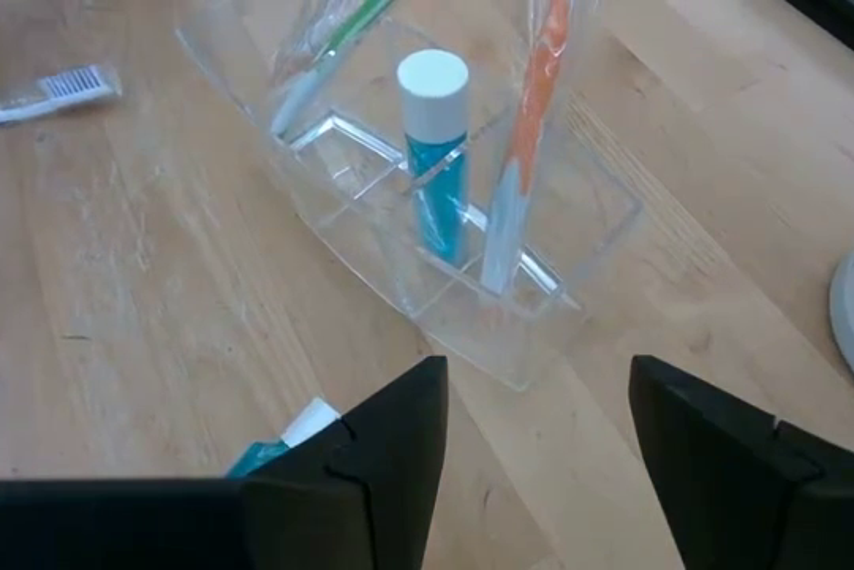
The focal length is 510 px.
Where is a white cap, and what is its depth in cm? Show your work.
Location: (432, 72)
Endpoints: (433, 49), (433, 143)
Span in the image = 143 - 49 = 94 px
Actual span: about 2.9 cm
Depth = focal length * actual span / span in the image = 510 * 2.9 / 94 = 15.7 cm
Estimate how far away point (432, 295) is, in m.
0.230
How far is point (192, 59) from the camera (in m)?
0.299
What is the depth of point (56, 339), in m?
0.222
